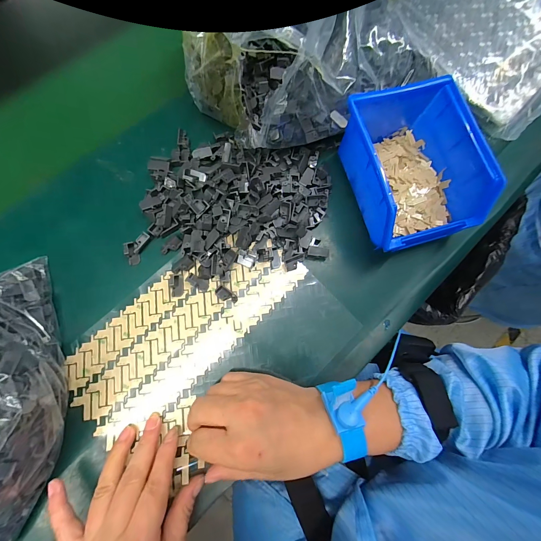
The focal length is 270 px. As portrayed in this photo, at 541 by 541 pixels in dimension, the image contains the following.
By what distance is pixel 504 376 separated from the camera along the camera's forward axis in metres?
0.211

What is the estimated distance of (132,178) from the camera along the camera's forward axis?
0.955 feet

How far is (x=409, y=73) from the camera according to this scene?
0.289 meters

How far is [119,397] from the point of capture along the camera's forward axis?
24.6cm

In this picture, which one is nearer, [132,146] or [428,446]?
[428,446]

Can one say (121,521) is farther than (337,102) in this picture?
No

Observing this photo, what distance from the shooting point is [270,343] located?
262mm

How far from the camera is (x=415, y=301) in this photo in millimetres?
271

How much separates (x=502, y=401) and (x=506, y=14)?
471 mm

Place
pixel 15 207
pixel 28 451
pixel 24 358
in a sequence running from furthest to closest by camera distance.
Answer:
pixel 15 207
pixel 24 358
pixel 28 451

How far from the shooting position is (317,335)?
0.267m

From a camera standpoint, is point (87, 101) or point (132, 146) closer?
point (132, 146)

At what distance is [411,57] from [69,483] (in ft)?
1.678

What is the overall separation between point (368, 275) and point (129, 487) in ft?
0.897

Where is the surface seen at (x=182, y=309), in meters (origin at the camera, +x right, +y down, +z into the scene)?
(-0.086, 0.038, 0.264)

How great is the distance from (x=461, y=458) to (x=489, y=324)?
3.576 feet

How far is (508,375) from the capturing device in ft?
0.692

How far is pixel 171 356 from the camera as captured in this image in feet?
0.837

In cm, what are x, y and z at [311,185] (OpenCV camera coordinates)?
(4.5, -9.2, 29.2)

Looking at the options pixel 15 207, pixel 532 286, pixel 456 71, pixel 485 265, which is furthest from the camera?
pixel 532 286

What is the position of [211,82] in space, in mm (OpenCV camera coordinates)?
(-59, -189, 269)

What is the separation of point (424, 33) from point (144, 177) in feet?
1.243

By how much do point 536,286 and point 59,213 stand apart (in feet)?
2.737
